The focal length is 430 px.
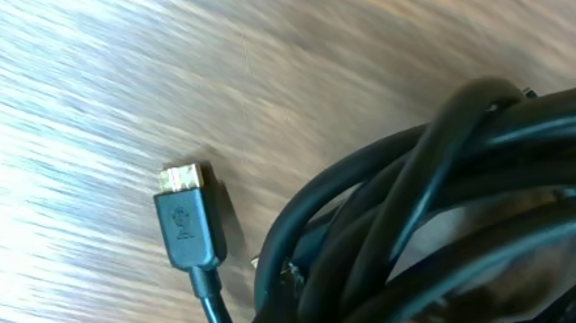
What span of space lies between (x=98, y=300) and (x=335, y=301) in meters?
0.082

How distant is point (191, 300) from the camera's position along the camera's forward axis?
0.434 ft

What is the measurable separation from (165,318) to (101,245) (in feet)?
0.099

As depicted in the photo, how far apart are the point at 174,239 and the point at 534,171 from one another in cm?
8.8

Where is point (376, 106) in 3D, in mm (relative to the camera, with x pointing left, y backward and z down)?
(-25, -117, -15)

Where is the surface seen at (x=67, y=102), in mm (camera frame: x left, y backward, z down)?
(54, -110, -15)

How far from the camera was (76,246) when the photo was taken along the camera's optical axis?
0.404 ft

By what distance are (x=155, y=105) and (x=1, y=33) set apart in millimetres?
37

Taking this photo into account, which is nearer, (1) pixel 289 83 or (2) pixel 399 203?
(2) pixel 399 203

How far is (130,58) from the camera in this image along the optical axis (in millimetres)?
108

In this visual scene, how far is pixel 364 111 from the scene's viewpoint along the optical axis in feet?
0.384

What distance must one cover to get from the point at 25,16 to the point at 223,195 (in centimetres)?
6.4

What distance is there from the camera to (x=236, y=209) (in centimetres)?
12.4

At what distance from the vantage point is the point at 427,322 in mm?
139

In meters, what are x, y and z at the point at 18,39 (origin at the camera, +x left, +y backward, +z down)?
(0.063, -0.104, -0.029)

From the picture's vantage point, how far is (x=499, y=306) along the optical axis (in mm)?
142

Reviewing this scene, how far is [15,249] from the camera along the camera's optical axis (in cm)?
12.2

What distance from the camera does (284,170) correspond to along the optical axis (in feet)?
0.397

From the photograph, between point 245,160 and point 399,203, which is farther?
point 245,160

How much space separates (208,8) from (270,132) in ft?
0.115
